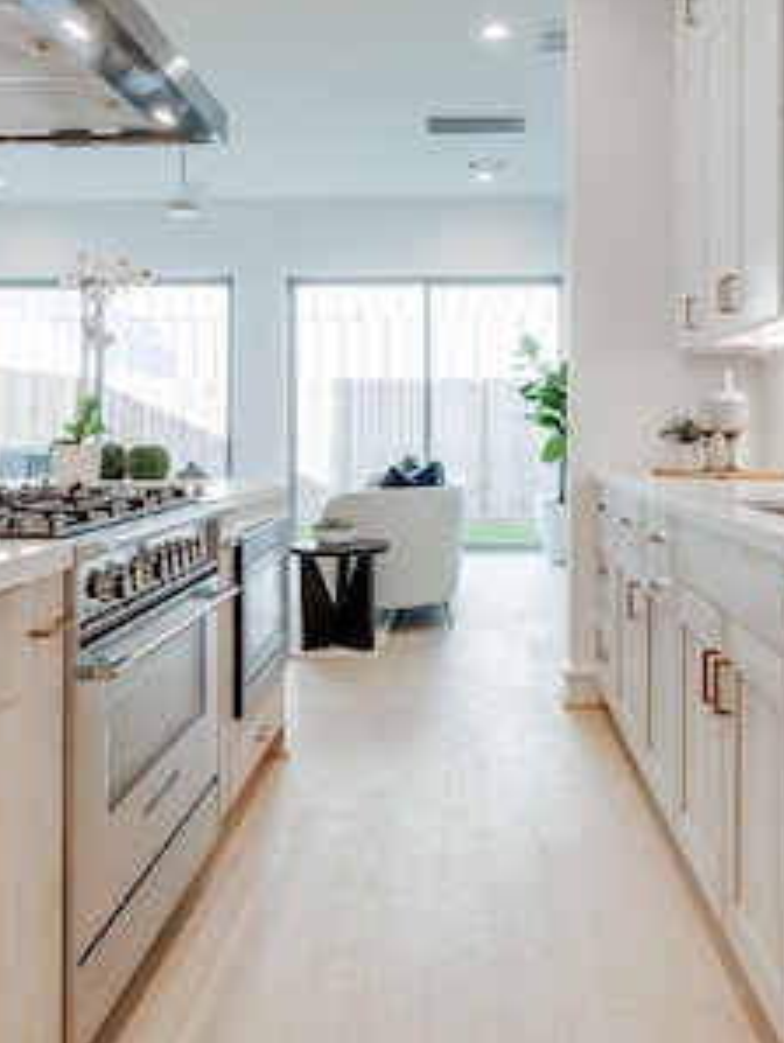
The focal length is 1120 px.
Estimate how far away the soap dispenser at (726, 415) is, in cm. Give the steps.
Opposite edges: (724, 372), (737, 471)
True span ≈ 33.8 cm
Apparent span = √((737 − 724)² + (471 − 372)²) = 100 px
Depth = focal length × true span / apparent span = 1120 × 33.8 / 100 = 378.6 cm
